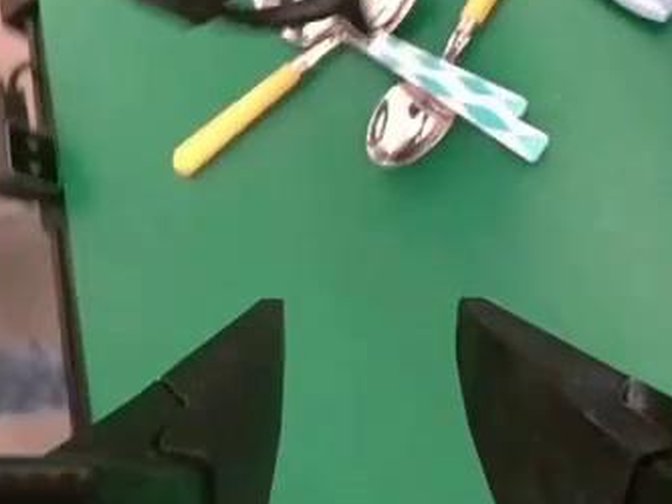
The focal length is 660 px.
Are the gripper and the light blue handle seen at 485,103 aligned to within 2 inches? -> No.
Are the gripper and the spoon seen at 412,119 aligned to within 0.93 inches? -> No.
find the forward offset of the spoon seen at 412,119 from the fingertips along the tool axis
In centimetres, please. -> Around 24.8 centimetres forward.
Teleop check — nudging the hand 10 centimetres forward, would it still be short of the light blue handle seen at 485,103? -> Yes.
